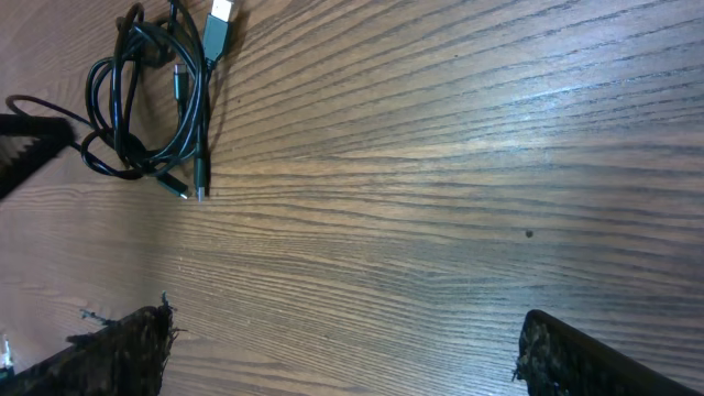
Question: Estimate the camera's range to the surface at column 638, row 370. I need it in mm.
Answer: 64 mm

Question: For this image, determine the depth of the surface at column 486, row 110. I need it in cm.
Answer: 17.6 cm

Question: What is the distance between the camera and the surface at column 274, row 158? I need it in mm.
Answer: 257 mm

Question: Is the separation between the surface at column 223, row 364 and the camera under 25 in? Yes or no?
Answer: yes

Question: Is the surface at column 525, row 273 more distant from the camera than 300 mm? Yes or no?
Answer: no

